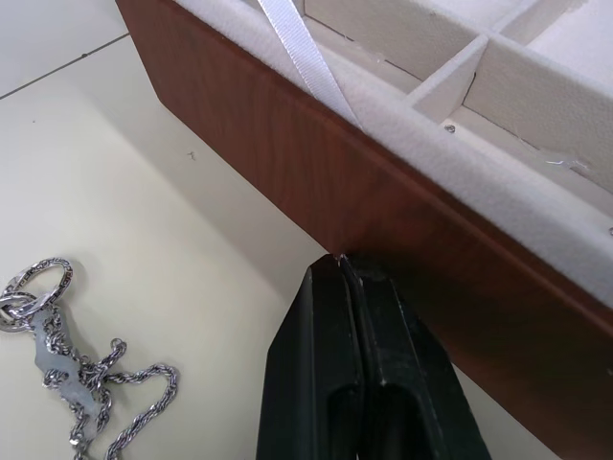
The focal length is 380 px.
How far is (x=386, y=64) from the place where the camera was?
0.140m

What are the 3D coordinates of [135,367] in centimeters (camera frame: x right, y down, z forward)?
(-4.4, 3.6, 9.6)

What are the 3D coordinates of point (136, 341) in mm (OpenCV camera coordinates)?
(-45, 30, 99)

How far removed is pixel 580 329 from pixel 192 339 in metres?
0.085

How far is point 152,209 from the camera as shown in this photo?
120 mm

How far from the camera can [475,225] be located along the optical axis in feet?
0.199

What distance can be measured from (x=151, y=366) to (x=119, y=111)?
0.315ft

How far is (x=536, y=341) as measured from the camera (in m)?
0.066

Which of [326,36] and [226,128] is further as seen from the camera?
[326,36]

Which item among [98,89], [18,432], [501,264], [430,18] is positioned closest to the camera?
[501,264]

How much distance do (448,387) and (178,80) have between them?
111 mm

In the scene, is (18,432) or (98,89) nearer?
(18,432)

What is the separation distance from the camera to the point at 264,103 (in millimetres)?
84

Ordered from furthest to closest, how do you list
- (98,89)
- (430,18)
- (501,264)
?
1. (98,89)
2. (430,18)
3. (501,264)

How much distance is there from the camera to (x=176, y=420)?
9.0cm

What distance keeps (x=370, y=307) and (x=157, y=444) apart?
6.1 centimetres

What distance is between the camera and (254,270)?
109mm

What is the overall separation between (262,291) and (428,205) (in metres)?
0.057

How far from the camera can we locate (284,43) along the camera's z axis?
0.230 feet

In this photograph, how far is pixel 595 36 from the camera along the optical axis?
140 mm

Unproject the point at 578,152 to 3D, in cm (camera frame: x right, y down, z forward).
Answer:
(8.4, -2.3, 11.5)

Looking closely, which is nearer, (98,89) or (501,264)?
(501,264)

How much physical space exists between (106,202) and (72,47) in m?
0.089
